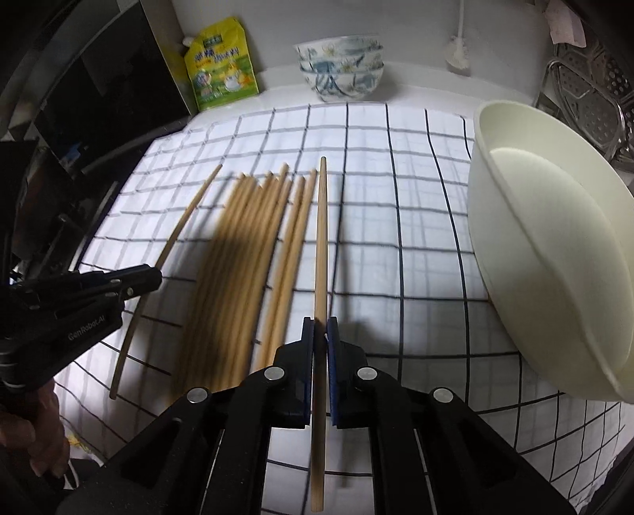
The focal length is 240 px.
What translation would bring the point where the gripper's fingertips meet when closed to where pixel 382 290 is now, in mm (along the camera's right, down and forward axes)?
(42, -23, 30)

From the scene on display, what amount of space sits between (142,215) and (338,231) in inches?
9.32

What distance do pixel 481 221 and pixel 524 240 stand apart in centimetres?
4.9

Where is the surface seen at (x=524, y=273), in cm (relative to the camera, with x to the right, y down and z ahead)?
(10.2, 0.2, 8.9)

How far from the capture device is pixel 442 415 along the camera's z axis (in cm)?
5.6

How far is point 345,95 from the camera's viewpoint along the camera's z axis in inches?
10.24

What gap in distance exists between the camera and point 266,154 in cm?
24.3

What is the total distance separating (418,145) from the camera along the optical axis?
0.224m

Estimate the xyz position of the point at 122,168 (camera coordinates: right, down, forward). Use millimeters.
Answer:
(-384, -199, 330)

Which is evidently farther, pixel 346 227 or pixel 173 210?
pixel 173 210

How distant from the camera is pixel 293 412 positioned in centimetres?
6.5

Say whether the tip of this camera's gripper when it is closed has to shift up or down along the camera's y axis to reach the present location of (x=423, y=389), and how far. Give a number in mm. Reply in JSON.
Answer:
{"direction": "down", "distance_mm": 37}

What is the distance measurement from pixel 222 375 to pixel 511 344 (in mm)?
202

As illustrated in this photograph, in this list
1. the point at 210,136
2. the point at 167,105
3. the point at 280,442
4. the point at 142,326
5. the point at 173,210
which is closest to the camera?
the point at 280,442

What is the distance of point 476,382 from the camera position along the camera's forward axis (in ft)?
0.399

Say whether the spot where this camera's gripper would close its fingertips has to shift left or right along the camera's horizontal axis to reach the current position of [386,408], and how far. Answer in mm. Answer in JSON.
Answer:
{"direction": "right", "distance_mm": 19}

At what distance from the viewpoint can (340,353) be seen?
0.092 metres

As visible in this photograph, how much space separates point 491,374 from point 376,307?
96mm

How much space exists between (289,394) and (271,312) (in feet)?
0.298

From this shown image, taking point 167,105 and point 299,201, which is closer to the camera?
point 299,201

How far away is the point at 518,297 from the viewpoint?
0.100 meters

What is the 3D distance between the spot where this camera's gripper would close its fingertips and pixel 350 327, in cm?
2.9

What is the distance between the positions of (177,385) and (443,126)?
363 mm

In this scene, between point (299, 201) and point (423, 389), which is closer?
point (423, 389)

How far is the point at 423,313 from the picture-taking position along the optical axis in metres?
0.149

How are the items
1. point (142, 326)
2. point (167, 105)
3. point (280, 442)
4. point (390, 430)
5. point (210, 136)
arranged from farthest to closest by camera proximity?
point (167, 105) > point (210, 136) > point (142, 326) > point (280, 442) > point (390, 430)

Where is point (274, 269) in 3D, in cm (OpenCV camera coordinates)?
(-3.2, 0.0, 17.7)
